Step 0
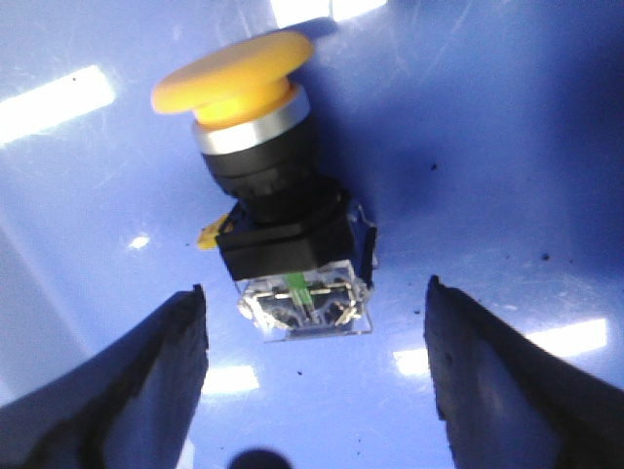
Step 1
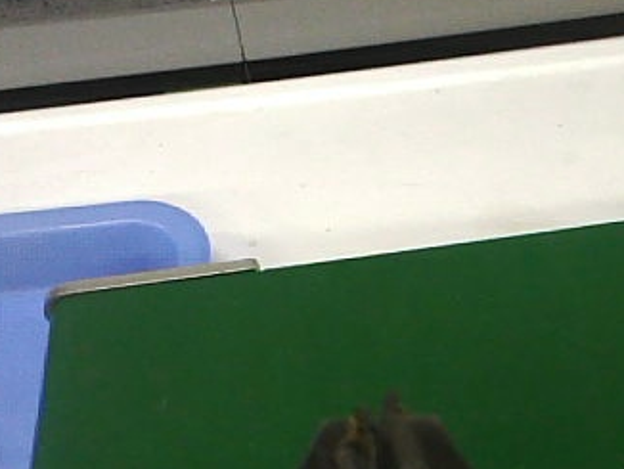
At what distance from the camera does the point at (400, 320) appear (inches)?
12.7
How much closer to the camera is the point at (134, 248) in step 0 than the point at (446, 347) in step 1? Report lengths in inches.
5.8
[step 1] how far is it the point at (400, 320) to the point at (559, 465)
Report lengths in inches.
2.9
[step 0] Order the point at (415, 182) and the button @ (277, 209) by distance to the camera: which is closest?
button @ (277, 209)
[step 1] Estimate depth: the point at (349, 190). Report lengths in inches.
18.0
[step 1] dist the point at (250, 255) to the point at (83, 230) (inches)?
2.9
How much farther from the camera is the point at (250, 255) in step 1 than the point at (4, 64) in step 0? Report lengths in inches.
11.6
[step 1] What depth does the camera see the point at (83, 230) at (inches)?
16.7
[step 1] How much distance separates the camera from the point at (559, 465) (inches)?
11.1
